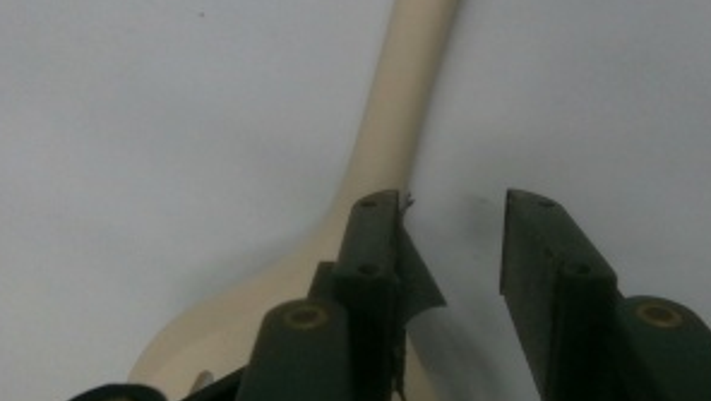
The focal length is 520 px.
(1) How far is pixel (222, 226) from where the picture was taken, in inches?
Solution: 5.7 inches
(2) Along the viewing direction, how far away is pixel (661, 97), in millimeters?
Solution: 109 millimeters
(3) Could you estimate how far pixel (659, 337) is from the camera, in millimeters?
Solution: 62 millimeters
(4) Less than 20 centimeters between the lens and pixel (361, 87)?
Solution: yes
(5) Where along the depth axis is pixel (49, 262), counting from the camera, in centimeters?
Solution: 16.4 centimeters
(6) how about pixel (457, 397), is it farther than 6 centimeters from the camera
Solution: yes
